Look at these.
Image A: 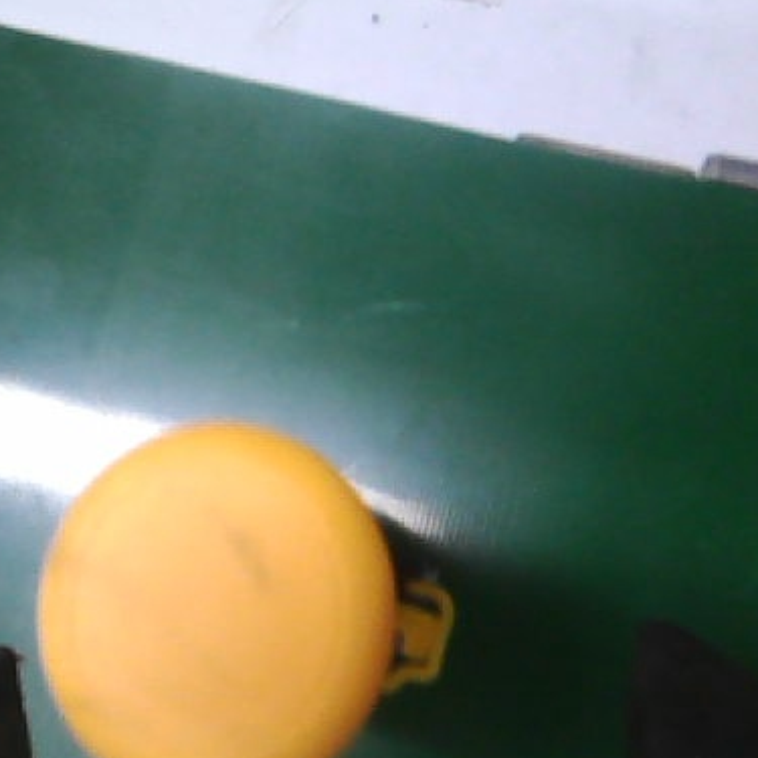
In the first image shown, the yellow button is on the left.
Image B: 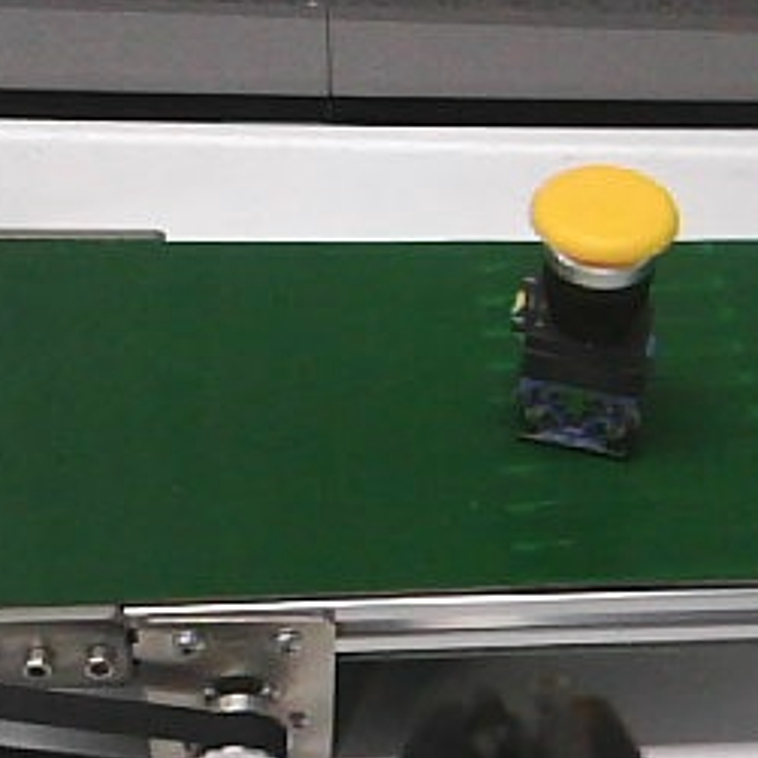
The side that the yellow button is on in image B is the right.
